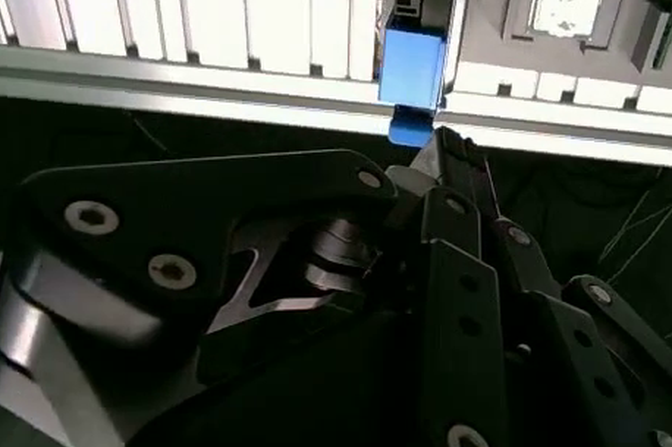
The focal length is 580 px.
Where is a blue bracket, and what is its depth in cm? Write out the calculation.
Pixel: (414, 54)
Opposite edges: (402, 143), (417, 31)
Size in the image = sqrt((417 - 402)**2 + (143 - 31)**2) = 113 px
True size ~ 3.8 cm
Depth = focal length * true size / size in the image = 580 * 3.8 / 113 = 19.5 cm
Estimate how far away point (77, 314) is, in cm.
7.0
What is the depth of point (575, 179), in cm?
132.8
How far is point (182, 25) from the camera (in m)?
0.355
